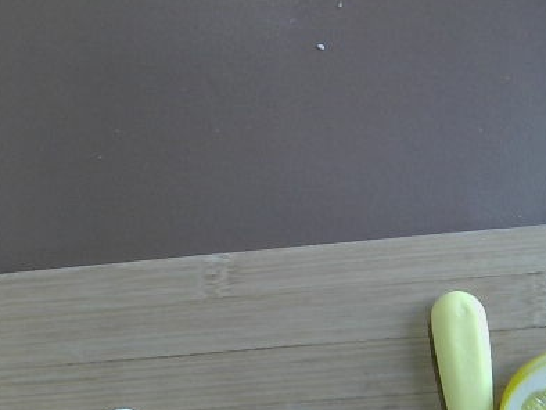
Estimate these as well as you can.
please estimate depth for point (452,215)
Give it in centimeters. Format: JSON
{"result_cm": 29.4}
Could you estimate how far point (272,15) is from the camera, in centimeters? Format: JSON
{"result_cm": 31.9}
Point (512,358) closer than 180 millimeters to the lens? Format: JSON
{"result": false}
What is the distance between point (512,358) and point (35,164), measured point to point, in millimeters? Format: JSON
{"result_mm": 228}
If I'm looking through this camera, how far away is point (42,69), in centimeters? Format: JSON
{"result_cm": 31.2}
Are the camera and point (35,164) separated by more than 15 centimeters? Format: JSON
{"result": true}
